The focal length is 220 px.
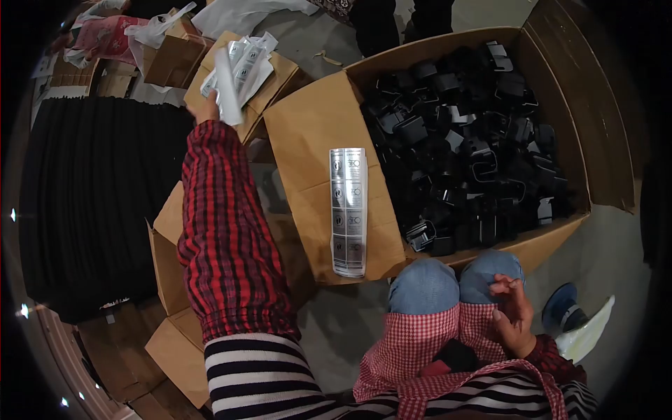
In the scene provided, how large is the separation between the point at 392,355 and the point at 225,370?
0.337 meters

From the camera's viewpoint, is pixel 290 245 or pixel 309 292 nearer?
pixel 290 245

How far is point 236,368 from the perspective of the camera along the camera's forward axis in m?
0.118

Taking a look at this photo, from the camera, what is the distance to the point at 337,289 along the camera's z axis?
32.29 inches

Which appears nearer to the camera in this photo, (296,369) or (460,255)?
(296,369)

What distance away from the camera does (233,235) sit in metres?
0.196

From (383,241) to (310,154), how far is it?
0.266m

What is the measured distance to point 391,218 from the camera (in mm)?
469

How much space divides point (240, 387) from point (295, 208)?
464mm

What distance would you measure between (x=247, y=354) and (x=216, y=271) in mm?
79

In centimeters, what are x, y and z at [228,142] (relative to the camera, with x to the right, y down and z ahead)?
(-15.5, -10.9, 28.7)

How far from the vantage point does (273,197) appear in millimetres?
855

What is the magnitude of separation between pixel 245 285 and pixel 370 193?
0.370 m

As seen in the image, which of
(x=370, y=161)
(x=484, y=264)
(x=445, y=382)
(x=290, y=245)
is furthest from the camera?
(x=290, y=245)

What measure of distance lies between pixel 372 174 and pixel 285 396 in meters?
0.436

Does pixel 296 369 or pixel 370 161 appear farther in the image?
pixel 370 161

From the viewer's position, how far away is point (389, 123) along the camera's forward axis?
53.5 cm

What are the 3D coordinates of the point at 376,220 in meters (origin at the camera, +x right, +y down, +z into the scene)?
(0.103, 0.013, 0.482)

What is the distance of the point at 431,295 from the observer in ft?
1.026

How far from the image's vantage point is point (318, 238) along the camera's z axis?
534 millimetres

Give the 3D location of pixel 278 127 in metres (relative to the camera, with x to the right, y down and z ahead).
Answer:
(-0.135, -0.225, 0.518)

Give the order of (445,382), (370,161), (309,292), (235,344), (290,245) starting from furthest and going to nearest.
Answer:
(309,292) > (290,245) > (370,161) > (445,382) > (235,344)

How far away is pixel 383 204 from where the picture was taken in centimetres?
46.9
